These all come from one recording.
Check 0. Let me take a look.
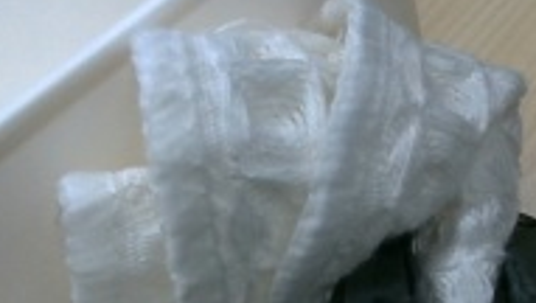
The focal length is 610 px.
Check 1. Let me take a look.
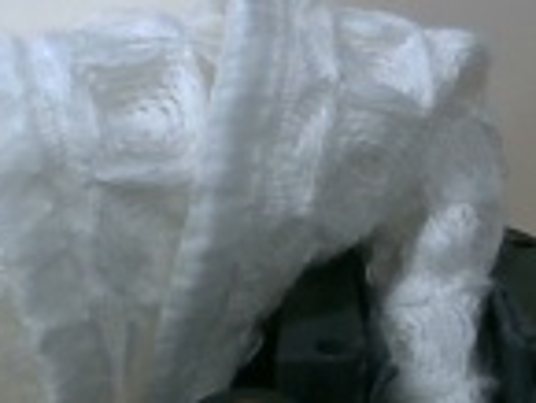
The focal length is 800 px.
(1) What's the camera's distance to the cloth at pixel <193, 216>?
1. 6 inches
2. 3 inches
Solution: 2. 3 inches
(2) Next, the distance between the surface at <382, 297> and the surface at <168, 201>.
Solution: 1 inch
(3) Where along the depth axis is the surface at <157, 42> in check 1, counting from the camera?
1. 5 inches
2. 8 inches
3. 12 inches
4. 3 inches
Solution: 4. 3 inches
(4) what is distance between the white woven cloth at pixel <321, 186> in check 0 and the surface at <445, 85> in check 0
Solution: 1 inch
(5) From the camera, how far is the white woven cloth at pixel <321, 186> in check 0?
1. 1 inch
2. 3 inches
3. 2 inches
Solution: 2. 3 inches
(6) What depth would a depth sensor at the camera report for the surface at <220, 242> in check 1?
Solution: 3 inches
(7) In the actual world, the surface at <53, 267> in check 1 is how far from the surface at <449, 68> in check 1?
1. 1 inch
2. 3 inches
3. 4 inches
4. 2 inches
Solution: 4. 2 inches
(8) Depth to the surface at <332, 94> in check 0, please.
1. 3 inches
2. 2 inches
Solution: 1. 3 inches
